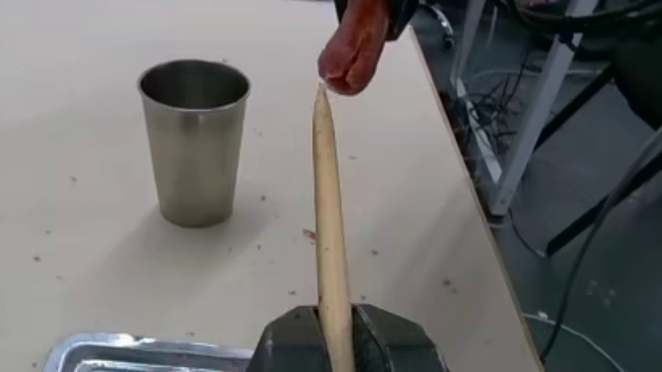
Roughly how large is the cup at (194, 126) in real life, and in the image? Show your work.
Real size ≈ 9.7 cm
Edge pixels: (194, 60), (194, 226)
Size in the image = 226 - 60 = 166 px
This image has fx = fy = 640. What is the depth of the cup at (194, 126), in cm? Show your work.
Depth = focal length × real size / size in the image = 640 × 9.7 / 166 = 37.4 cm
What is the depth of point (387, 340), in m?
0.08
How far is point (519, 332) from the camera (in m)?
0.34
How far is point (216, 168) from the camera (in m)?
0.36
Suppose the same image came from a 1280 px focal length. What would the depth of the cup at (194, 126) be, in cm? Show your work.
Depth = focal length × real size / size in the image = 1280 × 9.7 / 166 = 74.8 cm
